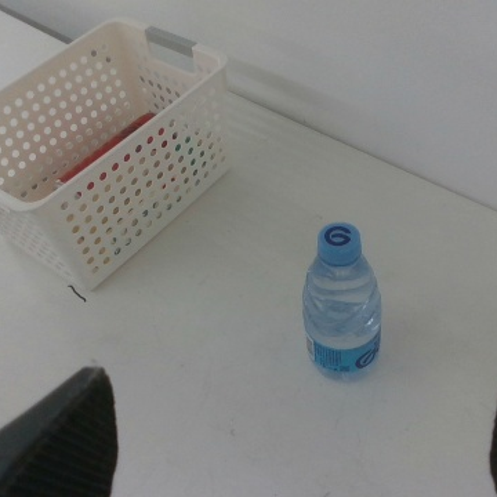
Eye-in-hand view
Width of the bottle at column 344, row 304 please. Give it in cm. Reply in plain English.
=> From the image, the width of the bottle at column 344, row 304 is estimated at 6.1 centimeters.
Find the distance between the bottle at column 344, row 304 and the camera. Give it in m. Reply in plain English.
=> The camera is separated from the bottle at column 344, row 304 by 0.475 meters.
